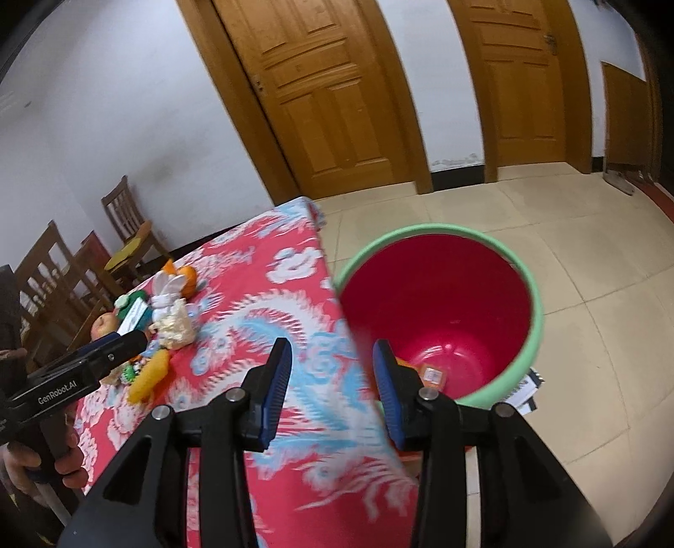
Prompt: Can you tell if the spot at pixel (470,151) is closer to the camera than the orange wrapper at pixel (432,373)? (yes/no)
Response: No

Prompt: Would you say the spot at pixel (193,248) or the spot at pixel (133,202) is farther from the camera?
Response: spot at pixel (193,248)

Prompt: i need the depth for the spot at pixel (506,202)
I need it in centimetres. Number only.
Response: 112.6

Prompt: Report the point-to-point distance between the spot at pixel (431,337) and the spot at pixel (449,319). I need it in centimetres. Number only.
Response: 5.1

